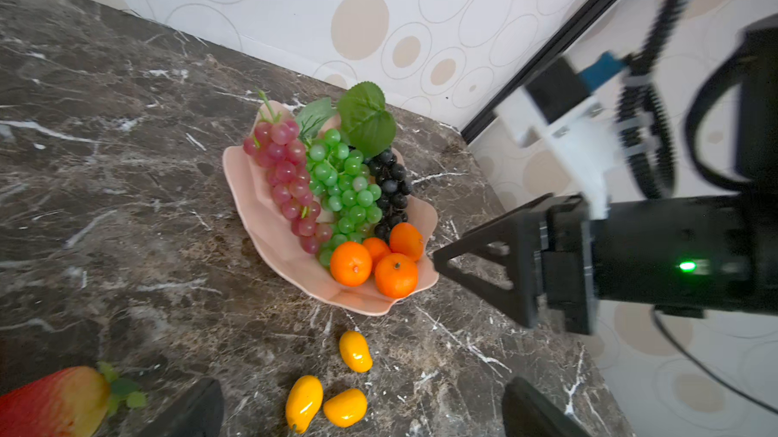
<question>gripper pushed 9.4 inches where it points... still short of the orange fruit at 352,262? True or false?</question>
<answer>False.</answer>
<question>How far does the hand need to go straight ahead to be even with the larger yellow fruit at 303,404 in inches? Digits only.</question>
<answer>3.4</answer>
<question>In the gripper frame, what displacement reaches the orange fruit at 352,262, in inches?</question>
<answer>0.2 to the left, 2.6 down, 7.1 forward</answer>
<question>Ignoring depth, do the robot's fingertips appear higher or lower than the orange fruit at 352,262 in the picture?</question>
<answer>Lower.</answer>
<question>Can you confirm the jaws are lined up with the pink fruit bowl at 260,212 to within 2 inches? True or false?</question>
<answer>False.</answer>
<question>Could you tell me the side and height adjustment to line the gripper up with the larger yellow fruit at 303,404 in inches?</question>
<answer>1.8 to the left, 5.1 down</answer>
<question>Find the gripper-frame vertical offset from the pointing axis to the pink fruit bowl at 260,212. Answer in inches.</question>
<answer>0.9 down</answer>
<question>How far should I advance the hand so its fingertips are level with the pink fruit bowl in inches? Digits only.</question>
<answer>7.8</answer>
